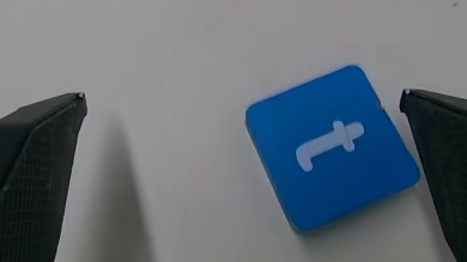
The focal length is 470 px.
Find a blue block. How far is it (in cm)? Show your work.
Position in the image: (335, 156)
Opposite edges: (304, 84), (359, 209)
Size in the image = √((359 - 304)² + (209 - 84)²) = 137 px
True size ≈ 3.1 cm
Distance from the camera = focal length × true size / size in the image = 470 × 3.1 / 137 = 10.6 cm
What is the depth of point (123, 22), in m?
0.14
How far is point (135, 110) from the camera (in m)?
0.13
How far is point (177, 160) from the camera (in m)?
0.12
